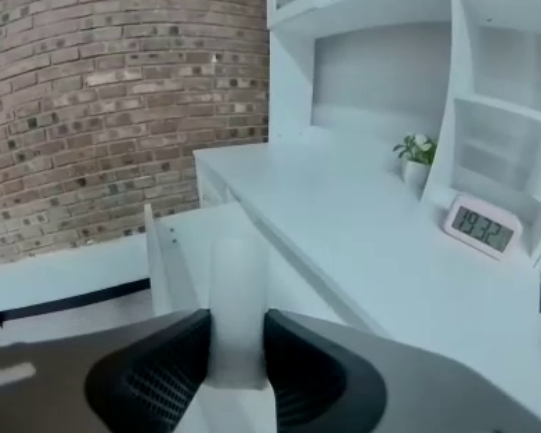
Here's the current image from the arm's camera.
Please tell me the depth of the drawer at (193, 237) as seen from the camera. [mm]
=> 492 millimeters
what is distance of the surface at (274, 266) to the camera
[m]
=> 0.448 meters
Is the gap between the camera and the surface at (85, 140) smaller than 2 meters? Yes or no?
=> yes
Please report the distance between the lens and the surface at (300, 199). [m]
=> 0.438 meters
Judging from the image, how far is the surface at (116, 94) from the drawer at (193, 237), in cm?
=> 70.9 centimeters
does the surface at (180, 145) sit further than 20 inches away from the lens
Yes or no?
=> yes
